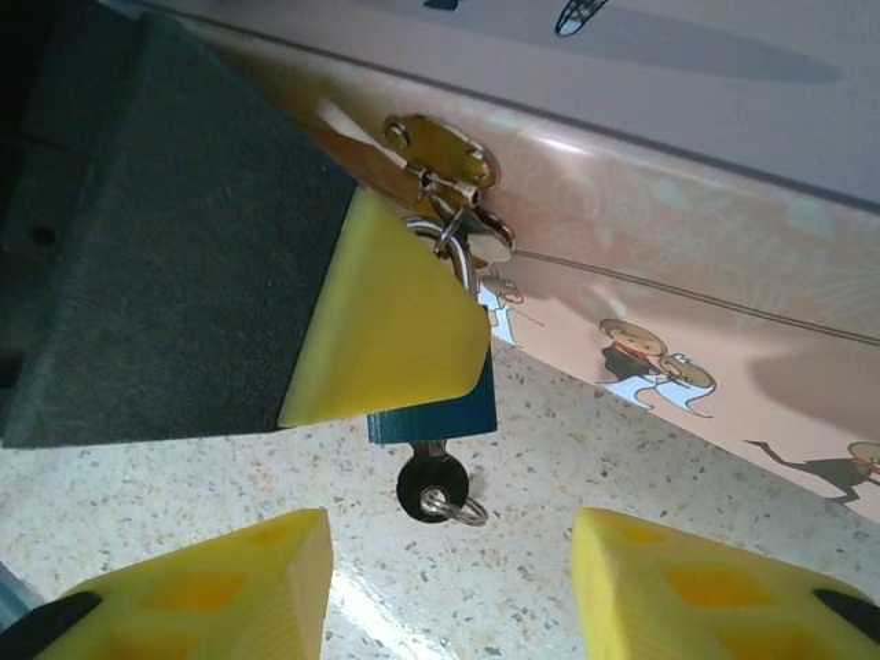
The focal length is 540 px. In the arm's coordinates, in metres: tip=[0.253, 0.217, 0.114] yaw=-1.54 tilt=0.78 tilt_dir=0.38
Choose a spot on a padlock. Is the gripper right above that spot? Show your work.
Padlock: at (429, 410)
Where the gripper would land: (546, 507)
Offset right in the picture ≈ -0.003 m
Offset up in the picture ≈ 0.022 m
Picture right, in the arm's axes = (cos(yaw), sin(yaw)) = (cos(-1.54), sin(-1.54)) = (0.031, -1.000)
Picture up, in the arm's axes = (-sin(yaw), cos(yaw)) = (1.000, 0.031)
Move = offset right · picture right + offset up · picture up = -0.003 · (0.031, -1.000) + 0.022 · (1.000, 0.031) = (0.022, 0.004) m
New position = tip + move = (0.253, 0.217) + (0.022, 0.004) = (0.275, 0.221) m
Length of the move = √(0.022² + 0.004²) = 0.022 m
Lined up (within 0.02 m)? 0.022 ≥ 0.02, so no
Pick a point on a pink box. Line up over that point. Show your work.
Pink box: at (715, 310)
Where the gripper would land: (546, 507)
Offset right in the picture ≈ 0.046 m
Offset up in the picture ≈ 0.036 m
Picture right, in the arm's axes = (cos(yaw), sin(yaw)) = (cos(-1.54), sin(-1.54)) = (0.031, -1.000)
Picture up, in the arm's axes = (-sin(yaw), cos(yaw)) = (1.000, 0.031)
Move = offset right · picture right + offset up · picture up = 0.046 · (0.031, -1.000) + 0.036 · (1.000, 0.031) = (0.037, -0.045) m
New position = tip + move = (0.253, 0.217) + (0.037, -0.045) = (0.290, 0.172) m
Length of the move = √(0.037² + (-0.045)²) = 0.058 m
Already lined up (within 0.02 m)? 0.058 ≥ 0.02, so no
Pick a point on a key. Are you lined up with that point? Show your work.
Key: at (429, 484)
Where the gripper would land: (546, 507)
Offset right in the picture ≈ -0.007 m
Offset up in the picture ≈ 0.009 m
Picture right, in the arm's axes = (cos(yaw), sin(yaw)) = (cos(-1.54), sin(-1.54)) = (0.031, -1.000)
Picture up, in the arm's axes = (-sin(yaw), cos(yaw)) = (1.000, 0.031)
Move = offset right · picture right + offset up · picture up = -0.007 · (0.031, -1.000) + 0.009 · (1.000, 0.031) = (0.009, 0.007) m
New position = tip + move = (0.253, 0.217) + (0.009, 0.007) = (0.262, 0.224) m
Length of the move = √(0.009² + 0.007²) = 0.011 m
Lined up (within 0.02 m)? 0.011 < 0.02, so yes
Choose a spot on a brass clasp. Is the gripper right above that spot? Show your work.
Brass clasp: at (437, 150)
Where the gripper would land: (546, 507)
Offset right in the picture ≈ 0.005 m (measured parallel to the ground, though from here the point appears left of the landing spot)
Offset up in the picture ≈ 0.063 m
Picture right, in the arm's axes = (cos(yaw), sin(yaw)) = (cos(-1.54), sin(-1.54)) = (0.031, -1.000)
Picture up, in the arm's axes = (-sin(yaw), cos(yaw)) = (1.000, 0.031)
Move = offset right · picture right + offset up · picture up = 0.005 · (0.031, -1.000) + 0.063 · (1.000, 0.031) = (0.063, -0.003) m
New position = tip + move = (0.253, 0.217) + (0.063, -0.003) = (0.316, 0.214) m
Length of the move = √(0.063² + (-0.003)²) = 0.063 m
Lined up (within 0.02 m)? 0.063 ≥ 0.02, so no
